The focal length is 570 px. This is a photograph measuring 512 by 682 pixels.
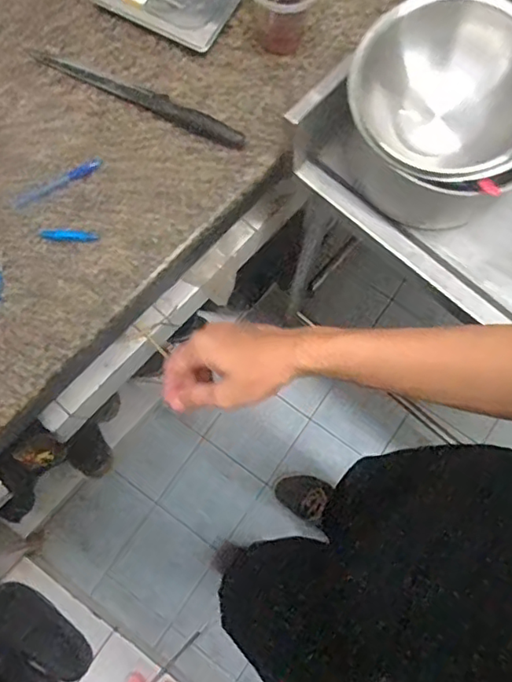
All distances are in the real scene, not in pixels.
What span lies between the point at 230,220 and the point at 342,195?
0.481 ft

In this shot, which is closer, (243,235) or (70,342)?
(70,342)

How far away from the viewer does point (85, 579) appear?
1.372 metres

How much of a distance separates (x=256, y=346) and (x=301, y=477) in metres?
0.961

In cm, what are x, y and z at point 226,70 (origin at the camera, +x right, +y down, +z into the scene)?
(-3.9, -35.8, 73.6)

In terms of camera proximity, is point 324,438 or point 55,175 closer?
point 55,175

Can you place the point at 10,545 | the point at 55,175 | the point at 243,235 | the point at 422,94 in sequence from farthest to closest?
1. the point at 10,545
2. the point at 243,235
3. the point at 55,175
4. the point at 422,94

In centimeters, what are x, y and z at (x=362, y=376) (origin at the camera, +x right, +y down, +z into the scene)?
(8.9, 3.0, 48.2)

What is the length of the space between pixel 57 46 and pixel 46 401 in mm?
485

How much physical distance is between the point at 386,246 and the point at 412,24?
0.248 meters

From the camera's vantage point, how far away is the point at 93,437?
1.405 metres

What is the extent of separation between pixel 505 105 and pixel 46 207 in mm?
550

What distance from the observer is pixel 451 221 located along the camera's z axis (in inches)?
27.64

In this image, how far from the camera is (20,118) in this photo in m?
0.713

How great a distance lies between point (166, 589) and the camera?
4.623ft

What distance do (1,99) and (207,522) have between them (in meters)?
1.084

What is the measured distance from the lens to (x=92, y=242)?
68.6 cm

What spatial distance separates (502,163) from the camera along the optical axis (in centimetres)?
57.9

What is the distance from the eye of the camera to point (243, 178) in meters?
0.709

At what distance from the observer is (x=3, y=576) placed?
131.8 cm

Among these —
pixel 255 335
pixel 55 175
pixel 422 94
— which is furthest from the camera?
pixel 55 175

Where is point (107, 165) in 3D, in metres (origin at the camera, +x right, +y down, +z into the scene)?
(-0.187, -0.222, 0.708)

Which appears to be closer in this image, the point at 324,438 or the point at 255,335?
the point at 255,335
